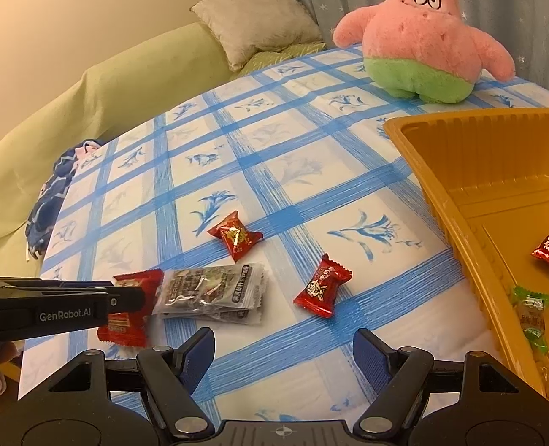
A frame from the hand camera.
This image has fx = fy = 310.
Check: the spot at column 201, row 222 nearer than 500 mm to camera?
Yes

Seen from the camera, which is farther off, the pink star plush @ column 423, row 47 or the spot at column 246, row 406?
pink star plush @ column 423, row 47

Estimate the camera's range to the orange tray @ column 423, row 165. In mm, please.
186

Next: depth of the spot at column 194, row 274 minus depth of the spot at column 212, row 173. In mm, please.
-145

